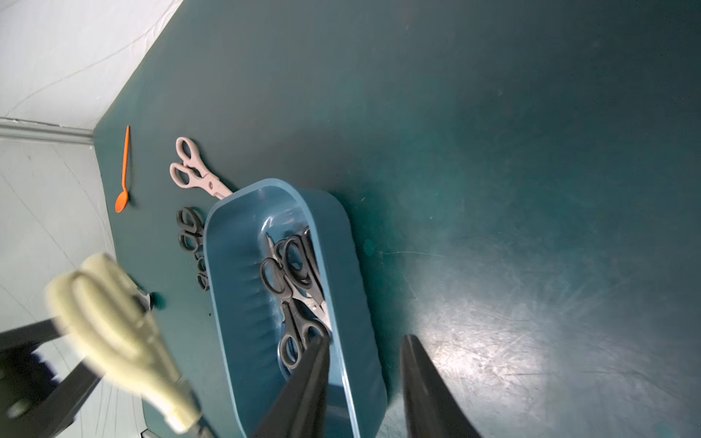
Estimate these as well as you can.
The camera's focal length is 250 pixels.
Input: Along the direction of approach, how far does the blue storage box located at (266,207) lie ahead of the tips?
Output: 19.3 cm
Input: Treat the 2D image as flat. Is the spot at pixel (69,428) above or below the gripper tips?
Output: below
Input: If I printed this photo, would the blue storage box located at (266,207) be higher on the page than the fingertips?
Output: yes
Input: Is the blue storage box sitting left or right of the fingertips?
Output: left
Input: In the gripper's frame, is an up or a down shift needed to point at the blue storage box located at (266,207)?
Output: down
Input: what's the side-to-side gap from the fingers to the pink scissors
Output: left 26.1 cm
